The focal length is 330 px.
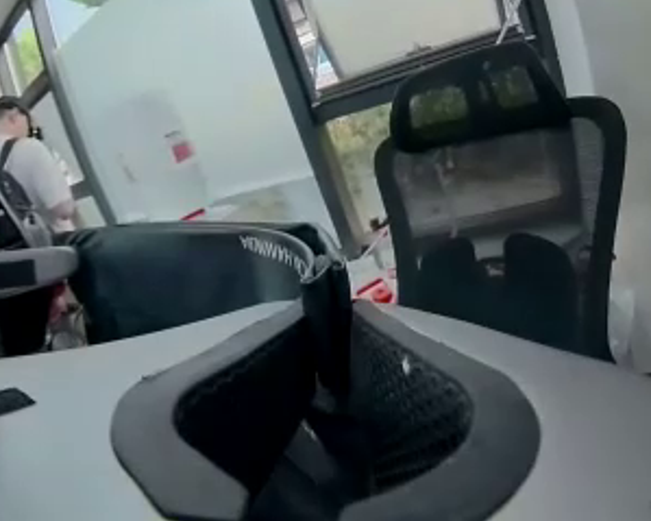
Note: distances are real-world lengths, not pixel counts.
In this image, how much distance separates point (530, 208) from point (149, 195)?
41.35 inches

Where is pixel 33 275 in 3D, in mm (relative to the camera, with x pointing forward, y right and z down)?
(205, -213, 27)

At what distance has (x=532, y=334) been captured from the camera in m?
0.59

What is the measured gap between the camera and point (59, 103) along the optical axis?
5.319ft

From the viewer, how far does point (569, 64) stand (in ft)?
2.27

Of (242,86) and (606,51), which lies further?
(242,86)

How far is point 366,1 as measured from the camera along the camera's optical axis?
1.00m

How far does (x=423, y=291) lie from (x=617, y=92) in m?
0.62

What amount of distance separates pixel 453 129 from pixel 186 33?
1.28 metres

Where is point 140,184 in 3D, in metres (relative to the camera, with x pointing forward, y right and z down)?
(0.960, -0.598, -0.213)

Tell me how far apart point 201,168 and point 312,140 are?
435 millimetres

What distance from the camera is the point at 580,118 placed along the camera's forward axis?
0.44m

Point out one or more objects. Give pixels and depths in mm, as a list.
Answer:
- black strap (323, 356): 115 mm

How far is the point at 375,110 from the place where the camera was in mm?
1128

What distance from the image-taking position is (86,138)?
1777 millimetres

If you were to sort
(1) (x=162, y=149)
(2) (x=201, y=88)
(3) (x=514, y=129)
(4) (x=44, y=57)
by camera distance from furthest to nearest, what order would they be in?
(4) (x=44, y=57) > (2) (x=201, y=88) > (1) (x=162, y=149) > (3) (x=514, y=129)

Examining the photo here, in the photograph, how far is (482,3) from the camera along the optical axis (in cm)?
91.3

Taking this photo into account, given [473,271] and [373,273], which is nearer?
[473,271]
